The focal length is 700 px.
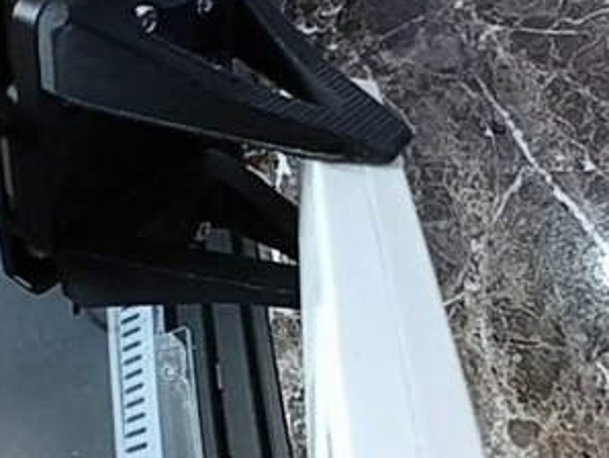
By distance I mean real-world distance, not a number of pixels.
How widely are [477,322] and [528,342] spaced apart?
0.032 m

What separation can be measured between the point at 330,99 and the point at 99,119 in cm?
6.0

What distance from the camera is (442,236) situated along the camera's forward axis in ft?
1.358

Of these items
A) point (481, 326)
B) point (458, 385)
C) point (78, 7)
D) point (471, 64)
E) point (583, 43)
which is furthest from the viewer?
point (471, 64)

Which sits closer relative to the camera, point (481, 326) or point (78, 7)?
point (78, 7)

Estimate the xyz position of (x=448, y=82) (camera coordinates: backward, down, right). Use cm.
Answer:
(-46.7, -10.0, 9.9)

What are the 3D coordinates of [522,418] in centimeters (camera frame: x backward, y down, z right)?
(-34.0, 9.9, 11.0)

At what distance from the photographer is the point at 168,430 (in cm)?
43.4

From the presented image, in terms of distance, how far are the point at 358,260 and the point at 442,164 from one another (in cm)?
33.3

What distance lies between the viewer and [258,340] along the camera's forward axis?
439mm

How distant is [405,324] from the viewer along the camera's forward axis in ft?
0.341

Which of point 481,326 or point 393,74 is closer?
point 481,326

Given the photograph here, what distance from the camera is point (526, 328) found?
36.2 centimetres

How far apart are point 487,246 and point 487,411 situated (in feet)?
0.322

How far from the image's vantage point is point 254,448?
40.4cm

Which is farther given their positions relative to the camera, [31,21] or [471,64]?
[471,64]

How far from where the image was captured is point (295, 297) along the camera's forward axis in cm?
16.4

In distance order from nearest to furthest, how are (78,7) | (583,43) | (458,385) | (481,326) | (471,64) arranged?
(458,385) < (78,7) < (481,326) < (583,43) < (471,64)

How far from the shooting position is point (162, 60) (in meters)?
0.139

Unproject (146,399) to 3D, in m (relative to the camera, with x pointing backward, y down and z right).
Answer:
(-0.454, 0.115, -0.106)

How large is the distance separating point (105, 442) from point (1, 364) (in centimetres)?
14.8

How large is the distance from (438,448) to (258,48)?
0.116 m

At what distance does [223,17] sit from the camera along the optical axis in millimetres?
172
